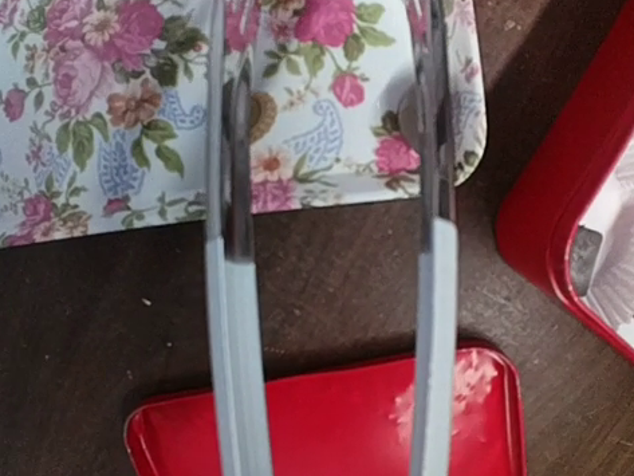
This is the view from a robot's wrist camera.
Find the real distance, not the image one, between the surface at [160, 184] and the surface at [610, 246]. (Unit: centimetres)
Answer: Looks like 19.2 cm.
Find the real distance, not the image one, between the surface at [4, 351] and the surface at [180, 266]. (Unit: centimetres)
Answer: Looks like 12.3 cm.
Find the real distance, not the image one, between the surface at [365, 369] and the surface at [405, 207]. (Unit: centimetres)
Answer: Looks like 6.7 cm.
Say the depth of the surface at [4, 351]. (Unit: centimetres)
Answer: Roughly 20.1 cm from the viewpoint.
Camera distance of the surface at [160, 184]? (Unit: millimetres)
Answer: Close to 177 mm.
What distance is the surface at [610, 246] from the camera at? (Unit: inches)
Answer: It's about 6.6 in away.
